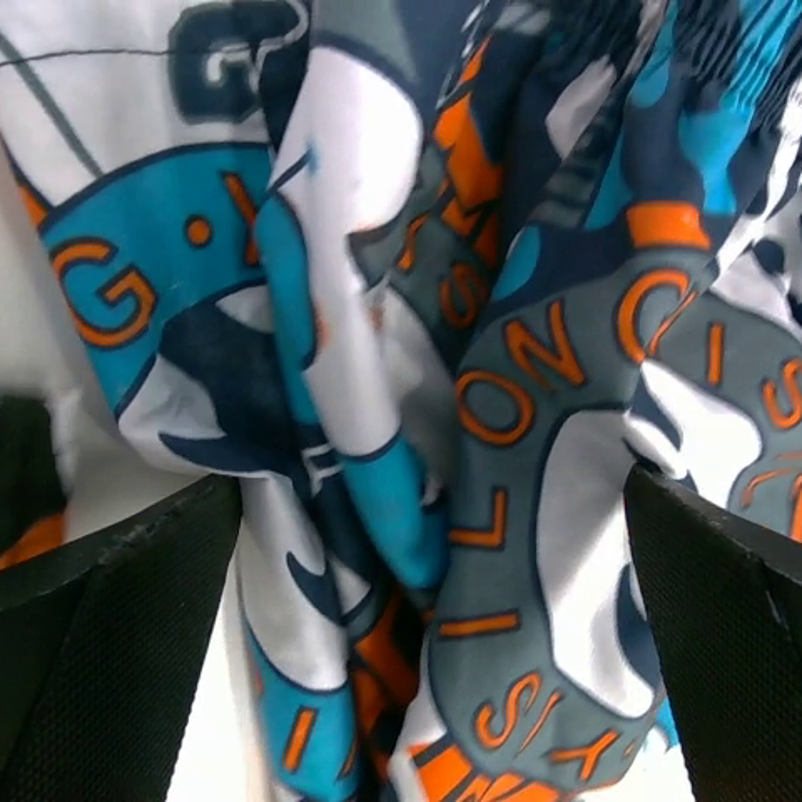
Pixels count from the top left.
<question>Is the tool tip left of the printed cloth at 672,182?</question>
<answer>yes</answer>
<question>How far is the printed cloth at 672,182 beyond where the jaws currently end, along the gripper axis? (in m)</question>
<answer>0.03 m</answer>
